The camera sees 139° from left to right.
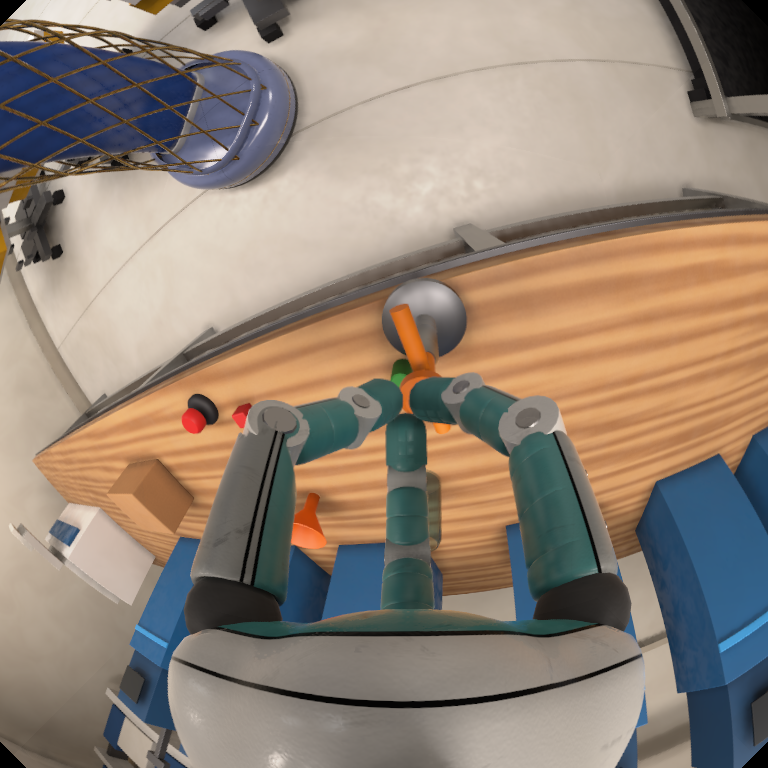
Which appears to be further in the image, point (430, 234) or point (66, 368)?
point (66, 368)

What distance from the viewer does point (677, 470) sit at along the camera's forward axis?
0.490 meters

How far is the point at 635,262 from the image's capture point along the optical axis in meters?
0.299

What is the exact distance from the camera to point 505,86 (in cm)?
69.9

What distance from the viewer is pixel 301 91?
77.9 cm

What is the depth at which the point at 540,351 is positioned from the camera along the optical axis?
1.282ft

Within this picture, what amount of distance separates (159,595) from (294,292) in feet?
4.238

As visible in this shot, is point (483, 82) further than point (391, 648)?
Yes

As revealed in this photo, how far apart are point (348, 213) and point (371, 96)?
470mm

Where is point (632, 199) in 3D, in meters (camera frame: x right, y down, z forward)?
(0.988, -0.734, 0.829)

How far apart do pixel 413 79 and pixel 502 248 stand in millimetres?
954

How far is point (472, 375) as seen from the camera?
11.0cm

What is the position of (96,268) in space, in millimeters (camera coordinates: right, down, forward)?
(-1700, -683, 1230)

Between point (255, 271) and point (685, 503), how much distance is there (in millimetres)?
1611

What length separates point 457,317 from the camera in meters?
0.362

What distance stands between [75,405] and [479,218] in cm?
314.8

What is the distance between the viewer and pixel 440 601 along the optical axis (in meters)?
0.707

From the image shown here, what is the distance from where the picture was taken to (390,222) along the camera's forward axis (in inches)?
41.56

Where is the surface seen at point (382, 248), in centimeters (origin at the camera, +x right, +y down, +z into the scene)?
(-0.6, -50.9, 111.5)

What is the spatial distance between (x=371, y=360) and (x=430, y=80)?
42.33 inches

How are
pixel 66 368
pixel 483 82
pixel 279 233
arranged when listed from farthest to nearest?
pixel 66 368, pixel 279 233, pixel 483 82

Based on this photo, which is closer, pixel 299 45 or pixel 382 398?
pixel 382 398

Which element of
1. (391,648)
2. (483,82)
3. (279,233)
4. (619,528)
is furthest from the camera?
(279,233)
